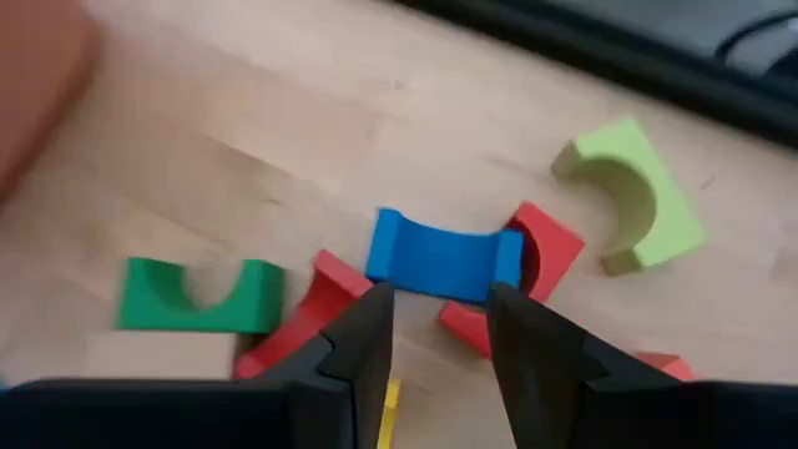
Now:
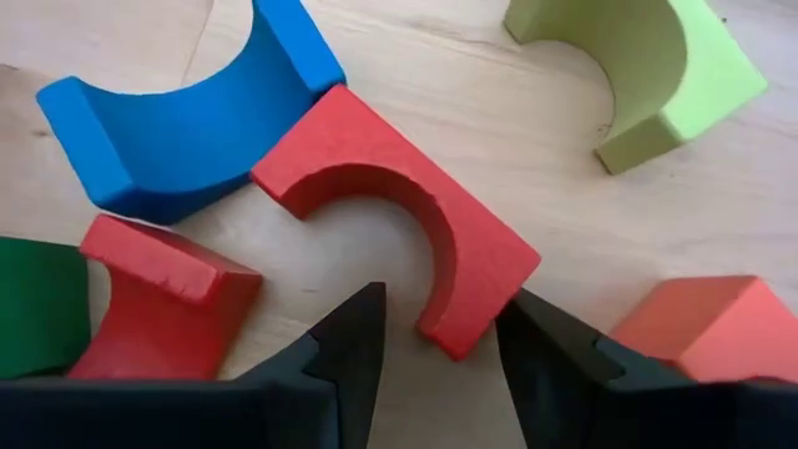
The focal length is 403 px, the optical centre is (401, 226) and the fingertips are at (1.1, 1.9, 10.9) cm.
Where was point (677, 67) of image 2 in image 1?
[649, 222]
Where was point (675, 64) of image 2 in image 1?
[649, 218]
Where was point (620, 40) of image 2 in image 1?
[624, 192]
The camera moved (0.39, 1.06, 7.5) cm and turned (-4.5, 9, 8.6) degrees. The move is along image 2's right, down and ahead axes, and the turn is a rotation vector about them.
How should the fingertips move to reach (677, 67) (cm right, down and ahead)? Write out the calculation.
Match in image 1: (649, 222)
Lens distortion: small
Without the rotation = (649, 222) rotated by (4.5, -9, -8.6) degrees = (565, 162)
Shift in x = 565 − 677 = -112 px
Pixels from centre = 565 − 401 = 164 px
Depth = (focal length × move right − pixels from centre × move ahead) ÷ shift = (403 × 0.39 − 164 × 7.5) ÷ (-112) = (157.17 − 1230) ÷ (-112) = -1072.83 ÷ (-112) = 9.6 cm
Right of the camera = (x − centre x) × depth ÷ focal length = (677 − 401) × 9.6 ÷ 403 = 6.6 cm
Down from the camera = (y − centre y) × depth ÷ focal length = (67 − 226) × 9.6 ÷ 403 = -3.8 cm
Offset = (right, down, depth) − fingertips = (6.6, -3.8, 9.6) − (1.1, 1.9, 10.9) = (5.5, -5.7, -1.3) cm
Would the fingertips close on that exact spot? no
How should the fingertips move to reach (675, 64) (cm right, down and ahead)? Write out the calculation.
Match in image 1: (649, 218)
Lens distortion: small
Without the rotation = (649, 218) rotated by (4.5, -9, -8.6) degrees = (565, 158)
Shift in x = 565 − 675 = -110 px
Pixels from centre = 565 − 401 = 164 px
Depth = (focal length × move right − pixels from centre × move ahead) ÷ shift = (403 × 0.39 − 164 × 7.5) ÷ (-110) = (157.17 − 1230) ÷ (-110) = -1072.83 ÷ (-110) = 9.8 cm
Right of the camera = (x − centre x) × depth ÷ focal length = (675 − 401) × 9.8 ÷ 403 = 6.7 cm
Down from the camera = (y − centre y) × depth ÷ focal length = (64 − 226) × 9.8 ÷ 403 = -3.9 cm
Offset = (right, down, depth) − fingertips = (6.7, -3.9, 9.8) − (1.1, 1.9, 10.9) = (5.6, -5.8, -1.1) cm
Would the fingertips close on that exact spot? no
